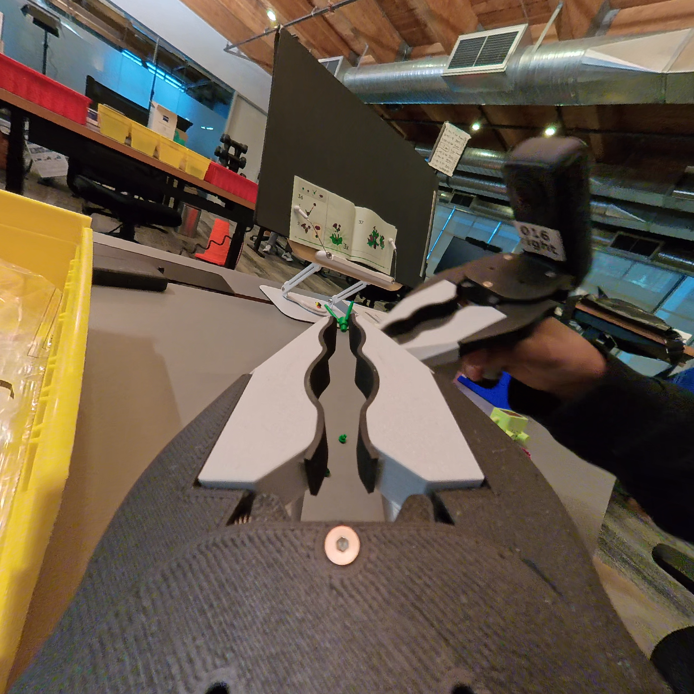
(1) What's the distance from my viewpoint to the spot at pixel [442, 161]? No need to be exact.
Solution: 236 cm
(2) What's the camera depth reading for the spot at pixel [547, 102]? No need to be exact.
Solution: 259 cm
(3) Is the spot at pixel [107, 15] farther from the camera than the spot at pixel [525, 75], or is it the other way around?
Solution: The spot at pixel [107, 15]
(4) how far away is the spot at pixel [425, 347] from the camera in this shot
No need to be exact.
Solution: 20 cm
